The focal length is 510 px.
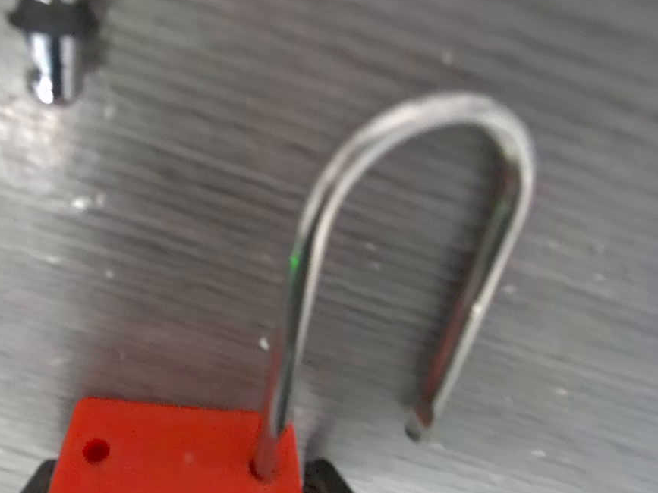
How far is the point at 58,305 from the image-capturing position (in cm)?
7.3

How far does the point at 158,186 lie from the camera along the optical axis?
0.064 metres

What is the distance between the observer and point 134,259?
7.0 centimetres

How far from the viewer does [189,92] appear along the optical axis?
0.188 ft

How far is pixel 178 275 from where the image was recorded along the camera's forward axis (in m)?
0.073

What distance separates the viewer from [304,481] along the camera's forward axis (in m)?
0.100

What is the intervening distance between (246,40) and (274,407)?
53 millimetres

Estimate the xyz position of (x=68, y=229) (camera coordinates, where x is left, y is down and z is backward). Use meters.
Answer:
(0.036, -0.002, -0.066)

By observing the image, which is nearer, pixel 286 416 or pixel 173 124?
pixel 173 124

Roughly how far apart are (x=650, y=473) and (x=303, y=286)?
0.076 metres

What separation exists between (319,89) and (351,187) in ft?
0.045

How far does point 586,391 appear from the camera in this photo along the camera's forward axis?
9.8 cm

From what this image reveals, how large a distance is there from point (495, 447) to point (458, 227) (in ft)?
0.157

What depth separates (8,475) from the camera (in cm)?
9.8

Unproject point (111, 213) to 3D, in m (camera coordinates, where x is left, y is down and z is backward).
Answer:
(0.030, -0.004, -0.065)

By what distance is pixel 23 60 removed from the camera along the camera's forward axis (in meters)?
0.051

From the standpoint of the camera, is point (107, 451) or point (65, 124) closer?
point (65, 124)

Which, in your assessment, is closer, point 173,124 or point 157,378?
point 173,124

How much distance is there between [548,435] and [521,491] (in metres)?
0.017

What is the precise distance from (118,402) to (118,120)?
0.050 meters

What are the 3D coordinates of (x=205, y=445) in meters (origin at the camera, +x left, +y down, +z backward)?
(0.021, 0.030, -0.084)
